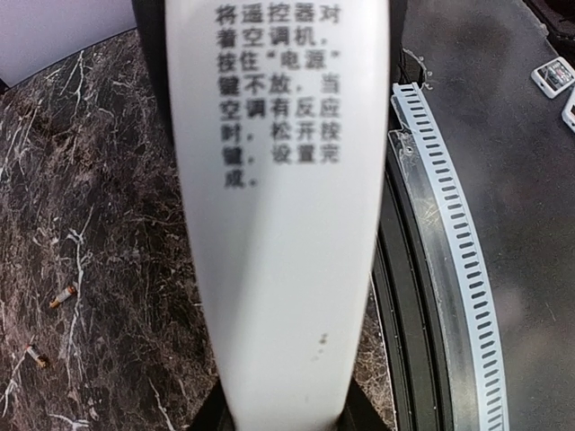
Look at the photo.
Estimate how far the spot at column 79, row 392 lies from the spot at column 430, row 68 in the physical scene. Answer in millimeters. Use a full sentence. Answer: The real-world distance between the spot at column 430, row 68 and the spot at column 79, row 392 is approximately 615 mm.
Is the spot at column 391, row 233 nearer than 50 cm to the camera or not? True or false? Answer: true
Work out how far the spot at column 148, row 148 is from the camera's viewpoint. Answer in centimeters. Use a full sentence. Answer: In camera coordinates, the spot at column 148, row 148 has a depth of 35.9 cm.
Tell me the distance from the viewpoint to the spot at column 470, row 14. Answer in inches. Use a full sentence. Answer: The spot at column 470, row 14 has a depth from the camera of 15.7 in.
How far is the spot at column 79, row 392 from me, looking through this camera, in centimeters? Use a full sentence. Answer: The estimated depth of the spot at column 79, row 392 from the camera is 26.9 cm.
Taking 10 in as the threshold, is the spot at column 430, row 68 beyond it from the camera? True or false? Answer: true
